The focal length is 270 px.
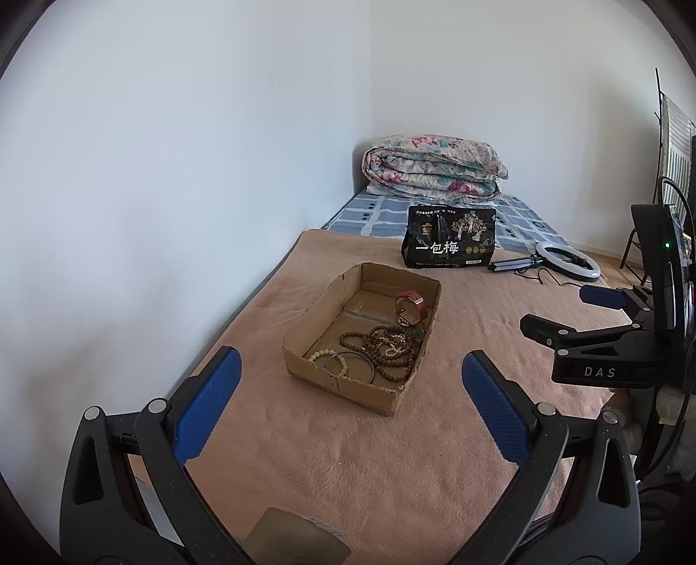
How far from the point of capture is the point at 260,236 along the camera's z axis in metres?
0.568

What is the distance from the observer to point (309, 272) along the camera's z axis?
2.025 feet

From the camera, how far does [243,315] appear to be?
1.553 ft

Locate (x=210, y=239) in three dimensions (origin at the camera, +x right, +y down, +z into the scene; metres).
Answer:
(-0.235, -0.059, 0.413)

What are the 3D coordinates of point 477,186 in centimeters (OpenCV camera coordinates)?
(65.5, -44.6, 120.0)

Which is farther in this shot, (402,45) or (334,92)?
(402,45)

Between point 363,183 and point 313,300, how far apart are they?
44.78 inches

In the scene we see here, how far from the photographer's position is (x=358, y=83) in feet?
3.812

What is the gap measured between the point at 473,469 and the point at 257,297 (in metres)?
0.483

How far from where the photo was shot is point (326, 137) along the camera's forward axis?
86.1cm

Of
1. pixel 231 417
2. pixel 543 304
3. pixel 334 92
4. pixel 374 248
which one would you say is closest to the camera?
pixel 231 417

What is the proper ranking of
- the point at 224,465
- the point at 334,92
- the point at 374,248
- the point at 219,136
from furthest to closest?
the point at 334,92 → the point at 374,248 → the point at 219,136 → the point at 224,465

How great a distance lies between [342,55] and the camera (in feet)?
2.854

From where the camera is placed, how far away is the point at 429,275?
60.7 cm

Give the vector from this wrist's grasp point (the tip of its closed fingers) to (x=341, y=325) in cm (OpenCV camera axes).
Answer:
(-1.3, 5.3, 32.4)

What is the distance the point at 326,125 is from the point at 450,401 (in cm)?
89.5

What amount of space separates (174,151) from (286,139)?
0.361 m

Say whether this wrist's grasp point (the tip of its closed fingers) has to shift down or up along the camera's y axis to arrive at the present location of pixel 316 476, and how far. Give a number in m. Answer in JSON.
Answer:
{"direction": "down", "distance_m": 0.191}

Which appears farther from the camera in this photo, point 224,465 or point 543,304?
point 543,304

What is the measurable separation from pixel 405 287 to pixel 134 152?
1.633ft

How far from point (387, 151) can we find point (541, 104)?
4.114 ft

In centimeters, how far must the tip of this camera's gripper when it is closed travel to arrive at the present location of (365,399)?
20.7

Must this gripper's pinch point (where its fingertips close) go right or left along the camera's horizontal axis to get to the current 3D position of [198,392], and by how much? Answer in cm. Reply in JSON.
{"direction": "left", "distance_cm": 5.4}

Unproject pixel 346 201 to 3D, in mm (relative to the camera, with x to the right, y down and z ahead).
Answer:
(-13, -335, 1207)

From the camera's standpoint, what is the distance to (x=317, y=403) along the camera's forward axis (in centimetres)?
32.5

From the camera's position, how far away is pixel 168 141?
27.8 cm
